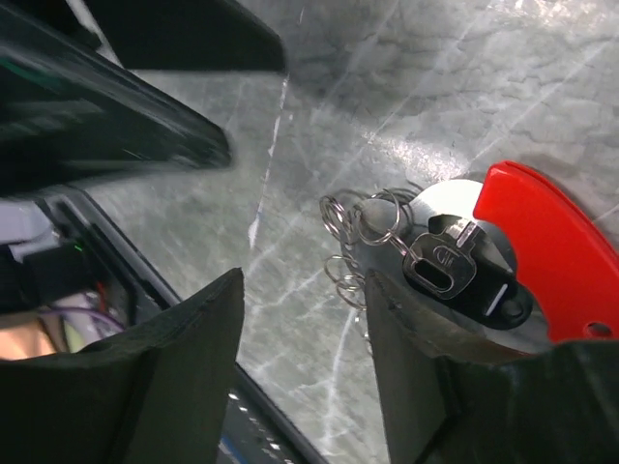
> If something were placed exactly halfway between the red clip and the silver key at pixel (x=439, y=263), would it appear to the right of the red clip?
1: no
2: yes
1
> If the red clip were pushed sideways toward the image's middle, would it go left or right?
1: right
2: left
2
